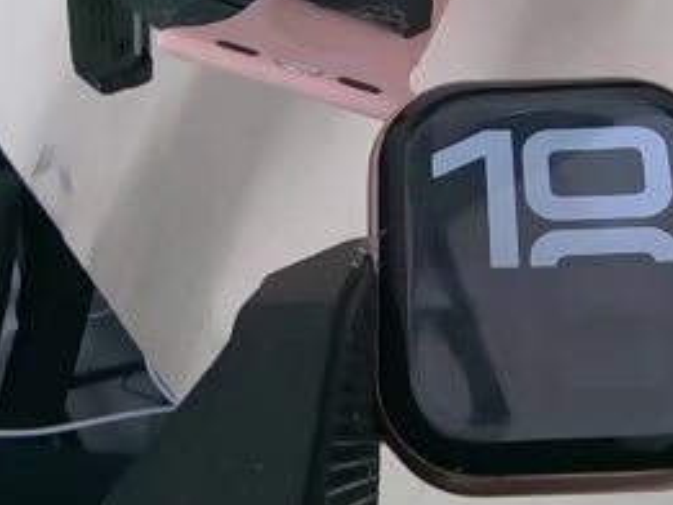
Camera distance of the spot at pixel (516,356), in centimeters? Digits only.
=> 9.0
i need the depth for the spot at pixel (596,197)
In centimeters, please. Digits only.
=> 9.4
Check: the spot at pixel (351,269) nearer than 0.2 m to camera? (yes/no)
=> yes
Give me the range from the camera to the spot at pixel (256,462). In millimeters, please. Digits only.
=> 66
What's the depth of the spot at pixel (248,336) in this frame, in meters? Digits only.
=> 0.080
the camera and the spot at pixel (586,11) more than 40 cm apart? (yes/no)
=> no
